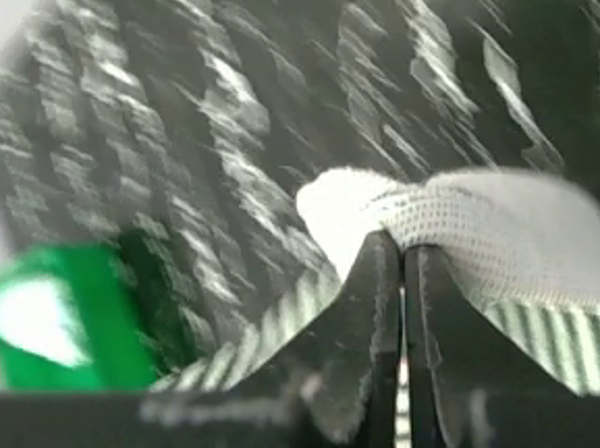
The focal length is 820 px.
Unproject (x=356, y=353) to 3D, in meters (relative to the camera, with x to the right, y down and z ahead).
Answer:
(0.006, 0.014, 0.090)

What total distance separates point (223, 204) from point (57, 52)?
10.59 inches

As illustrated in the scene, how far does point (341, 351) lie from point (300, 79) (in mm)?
491

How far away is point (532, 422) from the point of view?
33 mm

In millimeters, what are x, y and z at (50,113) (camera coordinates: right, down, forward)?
(-249, -114, 856)

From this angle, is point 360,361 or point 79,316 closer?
point 360,361

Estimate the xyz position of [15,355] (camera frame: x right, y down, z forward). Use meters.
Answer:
(-0.317, 0.146, 0.989)

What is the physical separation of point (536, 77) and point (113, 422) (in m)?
0.42

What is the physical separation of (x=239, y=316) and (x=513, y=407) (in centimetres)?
67.4

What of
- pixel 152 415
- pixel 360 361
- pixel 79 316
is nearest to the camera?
pixel 152 415

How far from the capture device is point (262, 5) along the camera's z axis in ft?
1.89

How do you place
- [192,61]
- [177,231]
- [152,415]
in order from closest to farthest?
[152,415] → [192,61] → [177,231]

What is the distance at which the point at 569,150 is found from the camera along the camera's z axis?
1.393 feet

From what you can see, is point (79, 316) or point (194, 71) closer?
point (194, 71)

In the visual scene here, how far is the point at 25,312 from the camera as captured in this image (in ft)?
2.81

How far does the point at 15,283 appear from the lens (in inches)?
34.58

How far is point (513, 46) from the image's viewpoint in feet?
1.42

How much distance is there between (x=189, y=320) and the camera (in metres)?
0.76

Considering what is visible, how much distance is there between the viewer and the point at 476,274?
0.489 feet

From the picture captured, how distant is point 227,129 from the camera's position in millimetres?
647

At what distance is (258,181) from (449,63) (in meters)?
0.21

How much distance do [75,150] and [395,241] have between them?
0.74 meters

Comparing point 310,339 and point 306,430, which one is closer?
point 306,430
